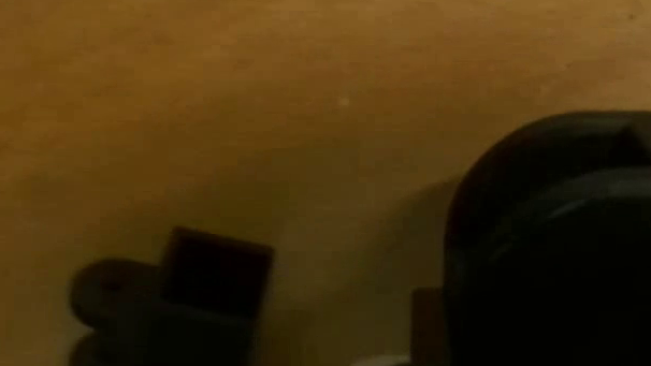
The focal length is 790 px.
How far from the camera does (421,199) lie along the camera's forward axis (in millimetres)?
228

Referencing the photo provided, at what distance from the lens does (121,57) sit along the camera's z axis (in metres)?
0.22

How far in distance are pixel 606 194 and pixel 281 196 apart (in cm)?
12.3

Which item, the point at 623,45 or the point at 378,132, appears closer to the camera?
the point at 623,45

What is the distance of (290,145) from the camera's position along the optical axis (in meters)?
0.22

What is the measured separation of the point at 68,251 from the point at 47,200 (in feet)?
0.06

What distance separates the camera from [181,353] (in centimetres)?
22.7

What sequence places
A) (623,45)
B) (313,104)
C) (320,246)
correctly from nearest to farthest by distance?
(623,45) < (313,104) < (320,246)

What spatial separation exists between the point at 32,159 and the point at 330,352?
0.11m

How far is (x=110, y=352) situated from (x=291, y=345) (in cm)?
5.8

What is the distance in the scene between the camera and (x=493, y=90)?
0.678 feet

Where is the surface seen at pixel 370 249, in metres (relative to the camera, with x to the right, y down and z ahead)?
(0.014, 0.020, 0.241)

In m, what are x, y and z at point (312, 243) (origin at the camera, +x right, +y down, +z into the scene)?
(-0.004, 0.019, 0.242)

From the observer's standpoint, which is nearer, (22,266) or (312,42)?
(312,42)

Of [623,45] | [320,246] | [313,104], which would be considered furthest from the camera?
[320,246]

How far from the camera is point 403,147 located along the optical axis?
219 mm

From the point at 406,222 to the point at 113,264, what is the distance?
9.2 cm

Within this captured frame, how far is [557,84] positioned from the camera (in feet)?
0.67

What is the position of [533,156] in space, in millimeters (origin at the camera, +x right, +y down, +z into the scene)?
(42, -6, 157)

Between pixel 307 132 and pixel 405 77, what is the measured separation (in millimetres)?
32

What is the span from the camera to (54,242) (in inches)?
10.02

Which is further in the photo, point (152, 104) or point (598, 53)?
point (152, 104)

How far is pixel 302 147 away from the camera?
0.734 feet
